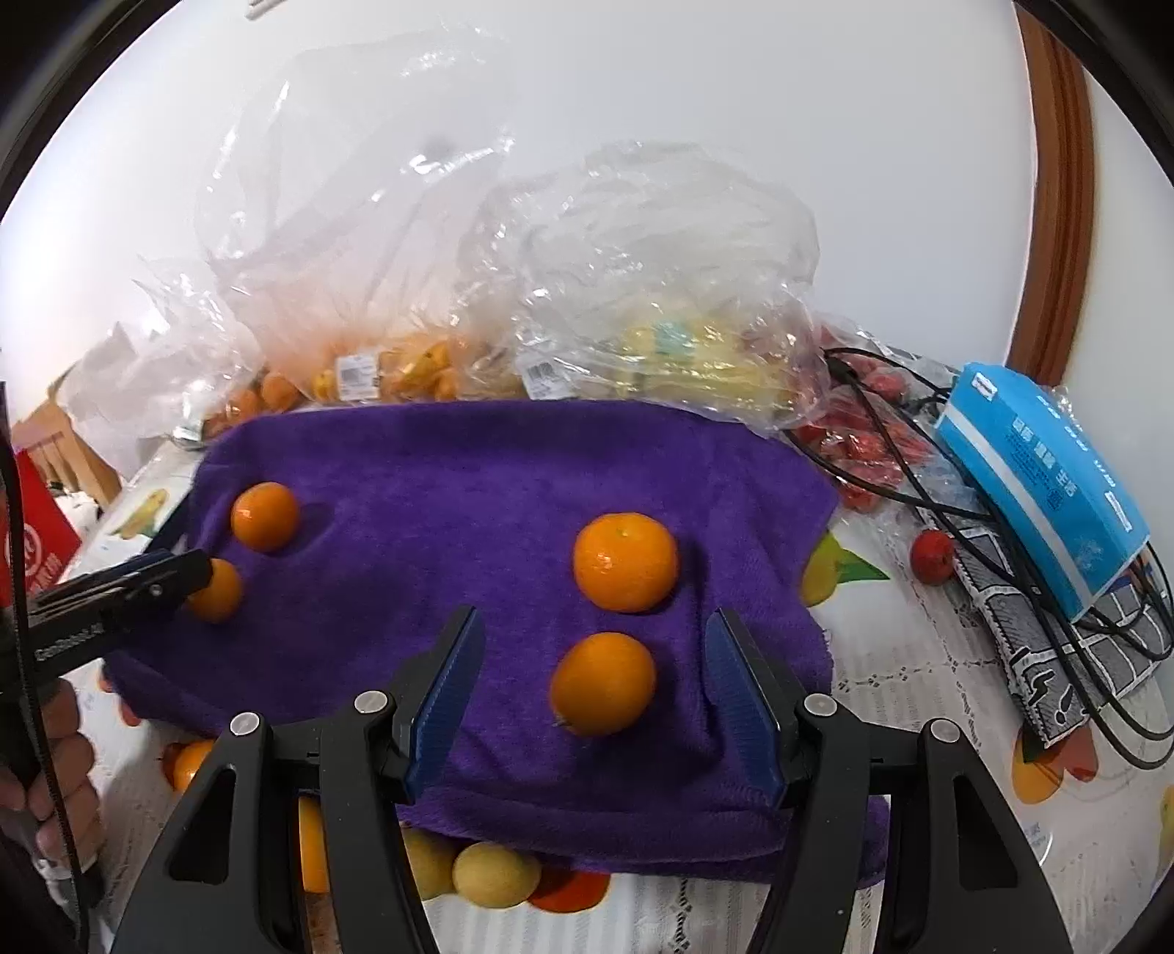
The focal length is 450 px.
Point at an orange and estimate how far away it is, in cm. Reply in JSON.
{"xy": [625, 555], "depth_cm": 16.6}
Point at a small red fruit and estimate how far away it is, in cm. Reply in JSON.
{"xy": [931, 558], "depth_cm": 17.4}
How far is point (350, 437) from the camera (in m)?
0.257
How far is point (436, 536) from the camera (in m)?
0.215
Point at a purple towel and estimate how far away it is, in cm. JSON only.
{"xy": [430, 508], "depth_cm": 23.1}
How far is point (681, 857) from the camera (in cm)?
8.4
